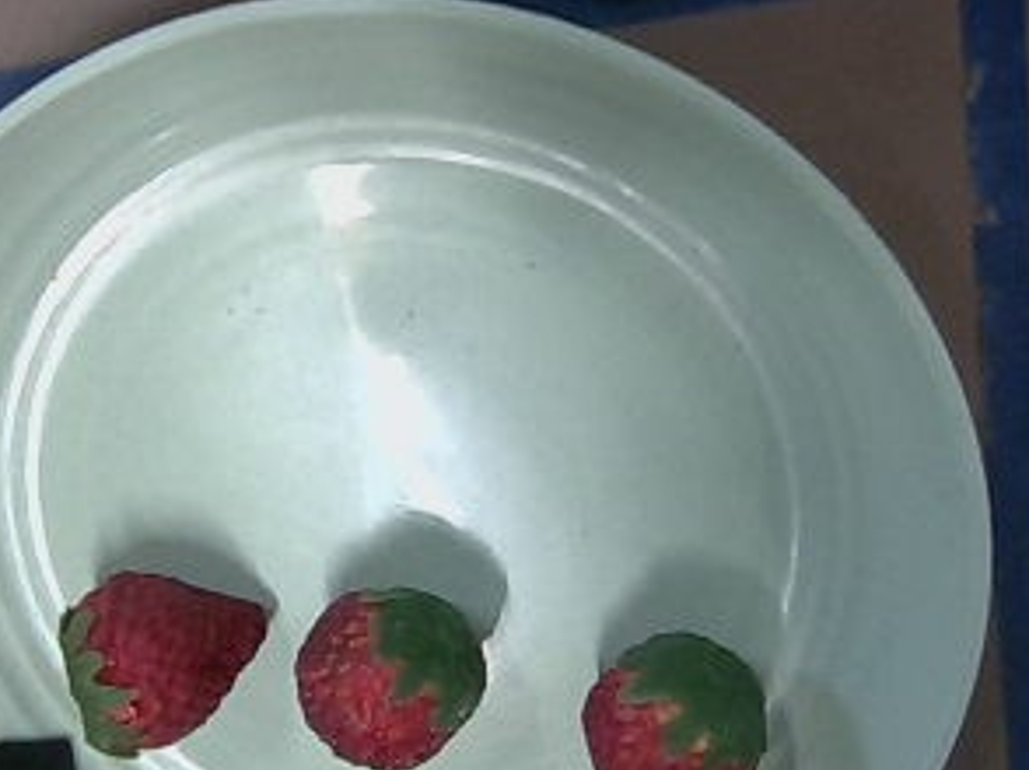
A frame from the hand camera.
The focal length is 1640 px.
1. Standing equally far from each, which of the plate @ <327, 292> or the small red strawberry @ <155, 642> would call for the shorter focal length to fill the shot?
The plate.
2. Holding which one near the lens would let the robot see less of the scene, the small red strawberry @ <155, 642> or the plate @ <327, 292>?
The plate.
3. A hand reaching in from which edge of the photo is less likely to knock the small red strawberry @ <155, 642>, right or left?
Right.
